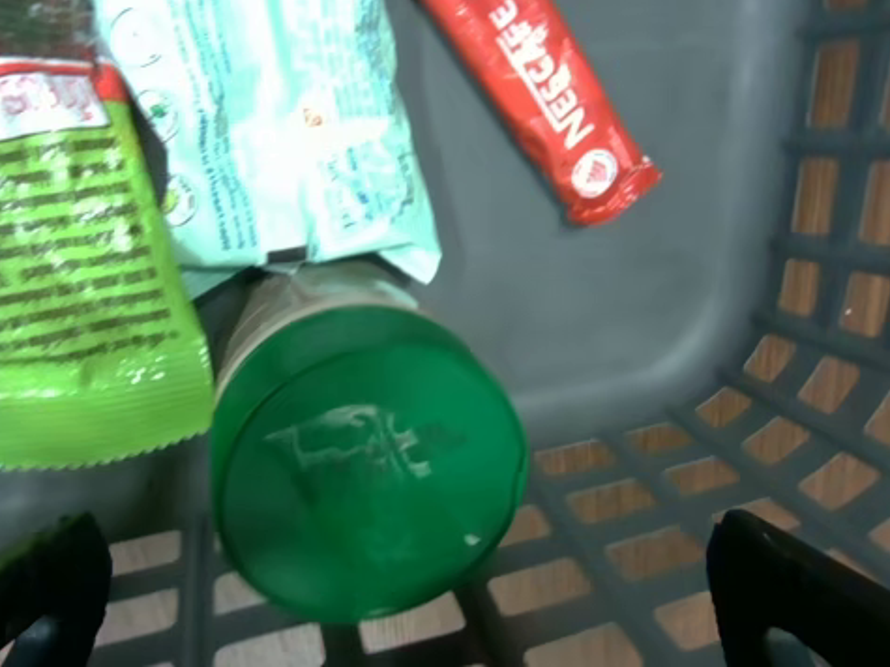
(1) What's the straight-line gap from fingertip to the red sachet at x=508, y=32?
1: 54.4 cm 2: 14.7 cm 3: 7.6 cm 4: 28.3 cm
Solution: 2
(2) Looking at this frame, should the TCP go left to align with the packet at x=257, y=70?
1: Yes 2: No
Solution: 1
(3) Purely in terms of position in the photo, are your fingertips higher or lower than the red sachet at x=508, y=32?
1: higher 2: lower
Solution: 2
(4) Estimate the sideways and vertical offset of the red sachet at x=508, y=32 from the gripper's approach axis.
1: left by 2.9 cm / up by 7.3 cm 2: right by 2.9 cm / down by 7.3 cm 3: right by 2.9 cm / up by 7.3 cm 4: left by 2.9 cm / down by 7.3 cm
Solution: 3
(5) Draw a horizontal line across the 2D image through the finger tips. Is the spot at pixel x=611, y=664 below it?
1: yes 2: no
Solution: 1
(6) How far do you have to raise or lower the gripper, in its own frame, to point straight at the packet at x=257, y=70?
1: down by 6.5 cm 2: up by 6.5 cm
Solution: 2
